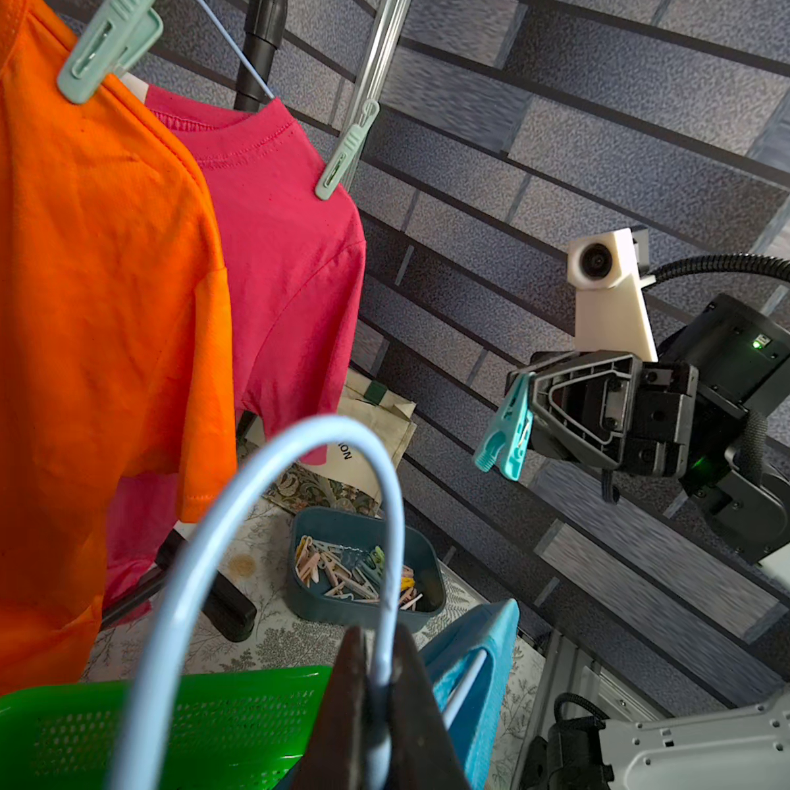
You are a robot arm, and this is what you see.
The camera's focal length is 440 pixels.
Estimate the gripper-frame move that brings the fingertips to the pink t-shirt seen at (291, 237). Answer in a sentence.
The pink t-shirt is 6.6 cm to the left, 2.9 cm up and 32.4 cm forward.

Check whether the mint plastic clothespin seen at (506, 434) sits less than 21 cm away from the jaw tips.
Yes

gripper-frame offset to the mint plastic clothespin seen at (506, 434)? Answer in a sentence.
Using the gripper's own axes, the move from the fingertips to the mint plastic clothespin seen at (506, 434) is 7.0 cm to the right, 3.4 cm down and 13.3 cm forward.

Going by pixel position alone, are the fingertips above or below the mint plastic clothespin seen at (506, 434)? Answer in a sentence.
In the frame, the fingertips are below the mint plastic clothespin seen at (506, 434).

